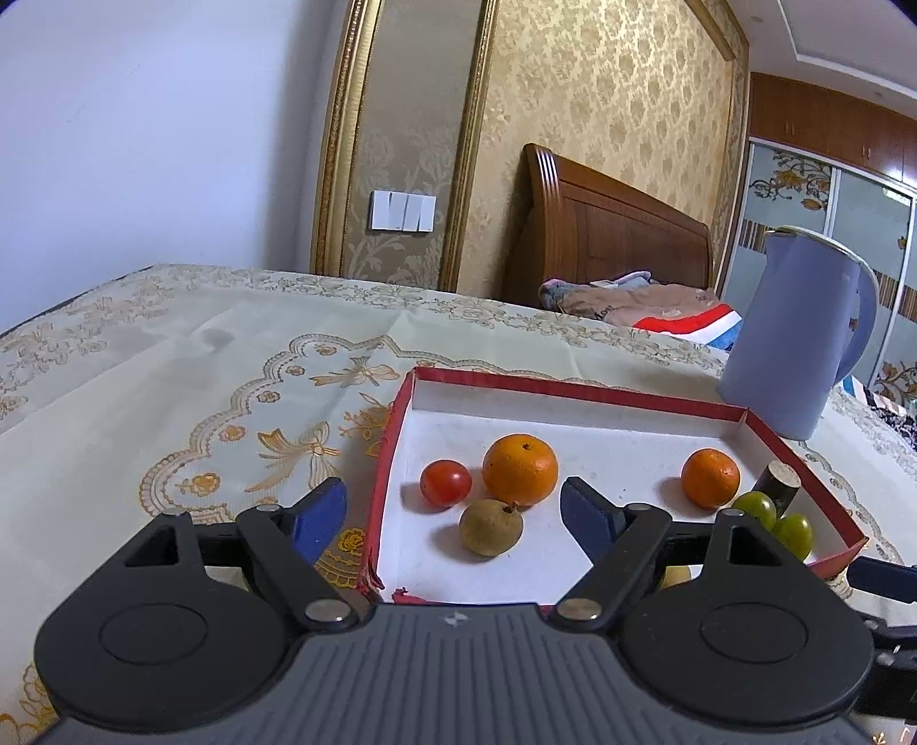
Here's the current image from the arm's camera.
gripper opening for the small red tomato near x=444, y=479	2.7 cm
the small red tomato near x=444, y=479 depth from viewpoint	22.1 cm
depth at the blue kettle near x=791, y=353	36.8 cm
